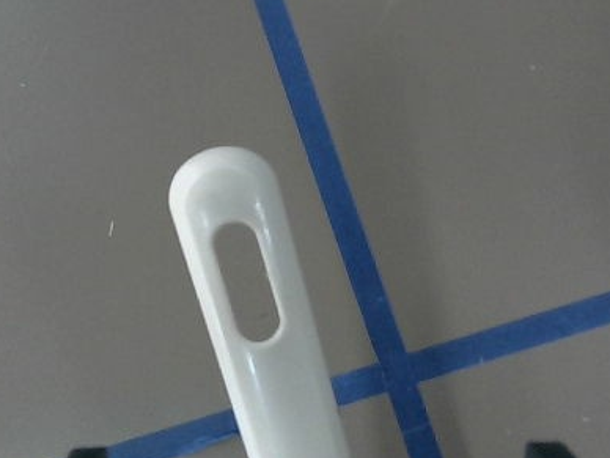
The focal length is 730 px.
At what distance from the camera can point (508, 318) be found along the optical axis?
0.241m

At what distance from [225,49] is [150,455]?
138mm

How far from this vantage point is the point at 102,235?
24.5 cm

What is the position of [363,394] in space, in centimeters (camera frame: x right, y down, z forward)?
(1.9, 5.4, 24.1)

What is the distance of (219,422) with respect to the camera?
0.794 feet

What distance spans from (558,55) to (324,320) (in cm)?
11.6

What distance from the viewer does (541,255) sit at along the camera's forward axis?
9.52 inches

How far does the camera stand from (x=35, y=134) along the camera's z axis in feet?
0.809

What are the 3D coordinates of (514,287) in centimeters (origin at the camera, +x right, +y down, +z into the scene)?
(6.8, 1.9, 24.2)

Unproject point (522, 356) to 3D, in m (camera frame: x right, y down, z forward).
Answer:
(0.070, 0.041, 0.241)

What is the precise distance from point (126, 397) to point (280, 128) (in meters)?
0.104

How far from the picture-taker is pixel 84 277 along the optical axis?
0.244 m

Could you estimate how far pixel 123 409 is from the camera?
0.242 metres

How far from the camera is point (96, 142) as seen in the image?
0.807 ft

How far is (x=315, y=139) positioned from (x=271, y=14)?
45mm

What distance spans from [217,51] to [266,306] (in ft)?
0.289

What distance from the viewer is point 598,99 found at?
0.798ft

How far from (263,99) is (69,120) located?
2.65 inches
